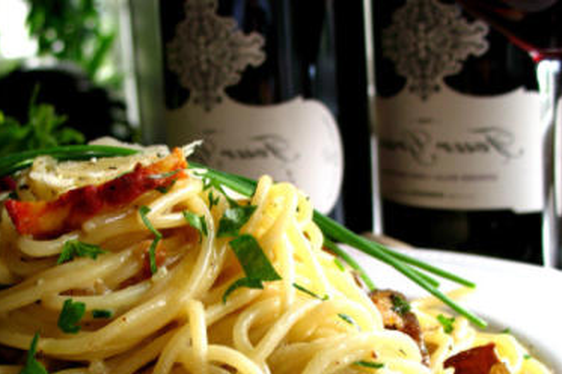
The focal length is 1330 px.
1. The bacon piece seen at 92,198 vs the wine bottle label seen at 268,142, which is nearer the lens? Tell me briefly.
The bacon piece.
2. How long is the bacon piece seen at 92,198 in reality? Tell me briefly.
About 5.0cm, I think.
